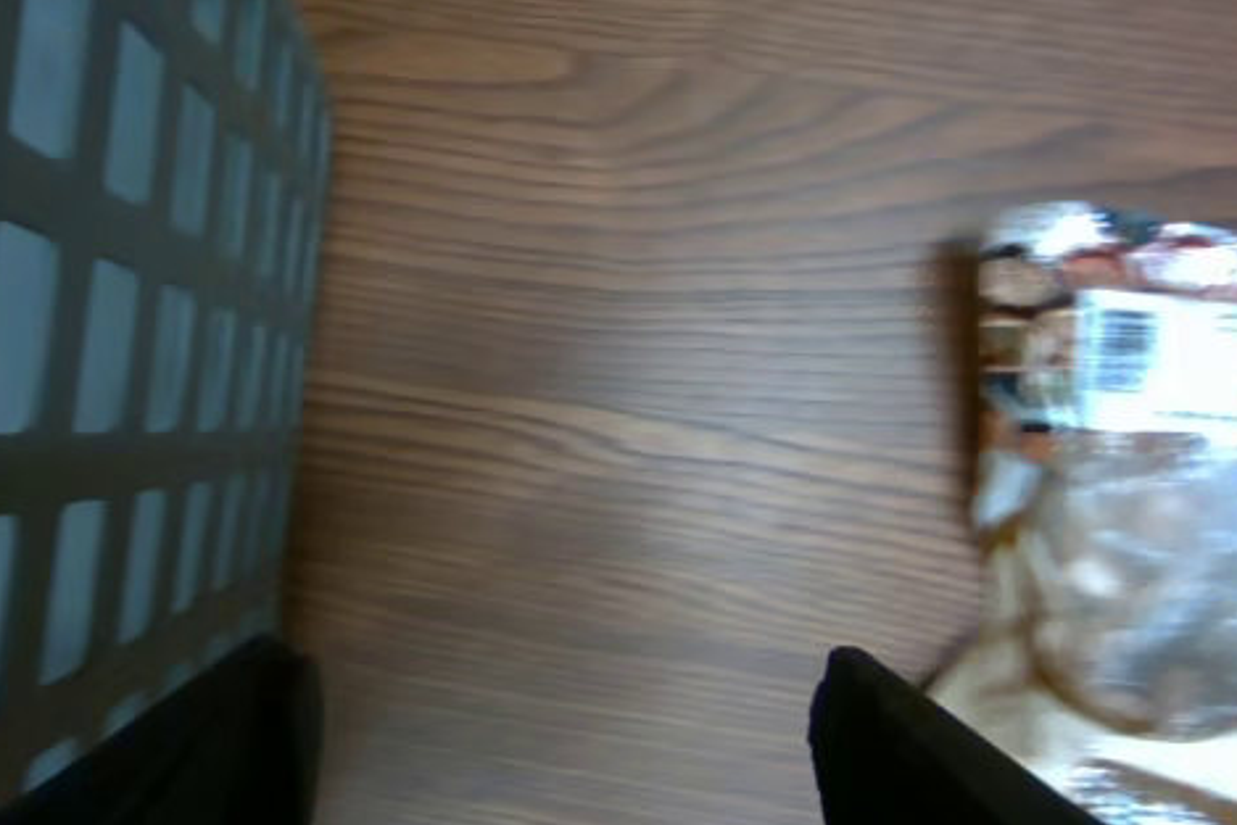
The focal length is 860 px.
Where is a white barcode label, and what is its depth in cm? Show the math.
Position in the image: (1185, 362)
Endpoints: (1185, 430), (1189, 298)
Size in the image = √((1189 - 1185)² + (430 - 298)²) = 132 px
Physical size ≈ 3.6 cm
Distance from the camera = focal length · physical size / size in the image = 860 · 3.6 / 132 = 23.5 cm
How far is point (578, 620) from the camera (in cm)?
28.7
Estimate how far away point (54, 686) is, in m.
0.122
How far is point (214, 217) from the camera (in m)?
0.180
